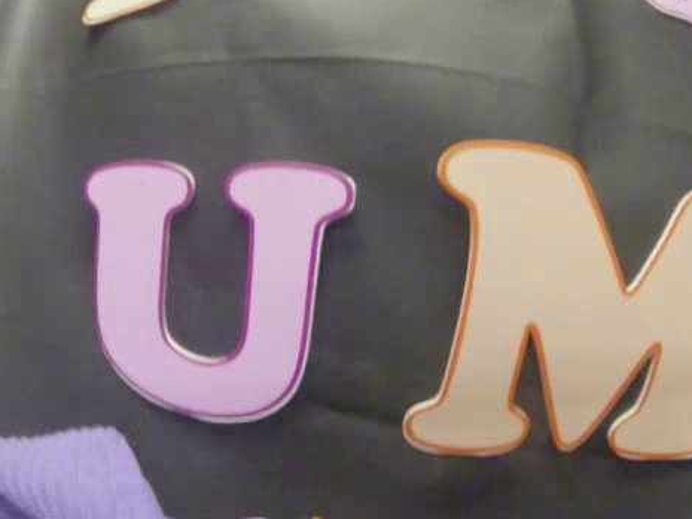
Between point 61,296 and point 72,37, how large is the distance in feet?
1.439

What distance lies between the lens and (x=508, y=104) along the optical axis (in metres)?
0.388

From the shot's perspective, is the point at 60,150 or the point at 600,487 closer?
the point at 600,487

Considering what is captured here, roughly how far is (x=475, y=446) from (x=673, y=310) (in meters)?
0.222

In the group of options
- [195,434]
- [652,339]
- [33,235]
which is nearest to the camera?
[652,339]

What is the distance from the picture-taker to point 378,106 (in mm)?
409

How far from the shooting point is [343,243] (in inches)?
15.51

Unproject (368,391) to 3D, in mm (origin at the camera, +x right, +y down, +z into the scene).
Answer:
(20, 122, 375)

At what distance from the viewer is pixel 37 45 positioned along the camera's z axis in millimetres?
546

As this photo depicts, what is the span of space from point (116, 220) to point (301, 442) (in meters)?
0.316

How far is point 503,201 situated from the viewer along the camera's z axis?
1.179ft

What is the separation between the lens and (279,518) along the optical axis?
382mm

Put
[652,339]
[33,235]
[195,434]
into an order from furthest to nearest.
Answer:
1. [33,235]
2. [195,434]
3. [652,339]

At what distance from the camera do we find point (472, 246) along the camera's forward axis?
36.3 cm

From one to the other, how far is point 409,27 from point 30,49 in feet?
1.829

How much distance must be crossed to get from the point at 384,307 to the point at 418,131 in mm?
174

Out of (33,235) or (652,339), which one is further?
(33,235)

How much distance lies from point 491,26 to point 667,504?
0.559 m

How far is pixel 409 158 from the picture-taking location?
39.4 cm

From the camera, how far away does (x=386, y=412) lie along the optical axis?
37.1 cm

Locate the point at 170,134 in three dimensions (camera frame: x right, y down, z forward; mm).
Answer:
(-177, -154, 457)

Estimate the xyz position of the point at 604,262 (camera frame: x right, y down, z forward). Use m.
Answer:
(0.213, -0.005, 0.349)

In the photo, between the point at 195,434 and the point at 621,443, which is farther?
the point at 195,434
